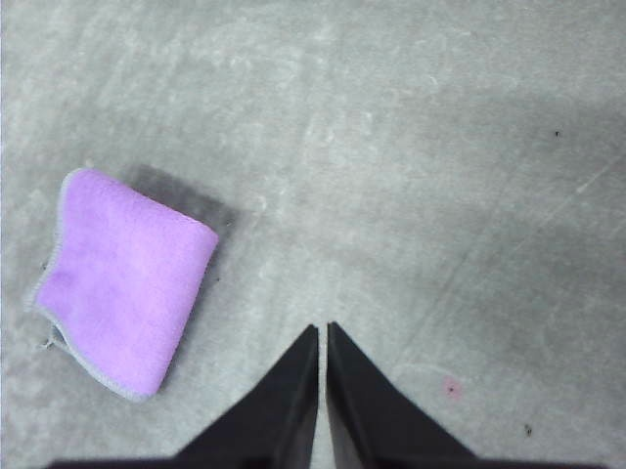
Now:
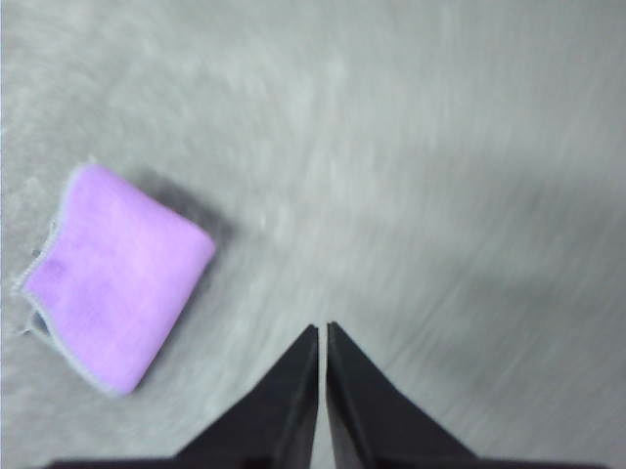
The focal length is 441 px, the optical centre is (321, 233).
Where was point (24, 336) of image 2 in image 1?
[49, 349]
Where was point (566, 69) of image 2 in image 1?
out of view
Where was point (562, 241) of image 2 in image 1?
[589, 181]
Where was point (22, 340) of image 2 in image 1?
[48, 353]
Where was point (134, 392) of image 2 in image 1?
[159, 392]
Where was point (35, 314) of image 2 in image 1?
[54, 326]
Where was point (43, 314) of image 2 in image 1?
[58, 326]
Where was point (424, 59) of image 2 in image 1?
[415, 3]
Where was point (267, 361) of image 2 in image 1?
[285, 347]
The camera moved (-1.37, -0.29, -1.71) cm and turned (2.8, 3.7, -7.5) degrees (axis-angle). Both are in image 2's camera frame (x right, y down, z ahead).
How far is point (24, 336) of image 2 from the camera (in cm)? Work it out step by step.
Match in image 1: (49, 349)
Lens distortion: small
Corrected for the turn = (49, 349) rotated by (-2.8, -3.7, 7.5) degrees = (-11, 337)
Shift in x = -11 - 24 = -35 px
Pixels from centre = -11 - 321 = -332 px
Depth = (focal length * move right - pixels from centre * move ahead) / shift = (441 * (-1.37) - (-332) * (-1.71)) / (-35) = (-604.17 - 567.72) / (-35) = -1171.89 / (-35) = 33.5 cm
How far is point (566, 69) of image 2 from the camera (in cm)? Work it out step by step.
Match in image 1: out of view, so can't triangulate
Depth ~ 29.1 cm
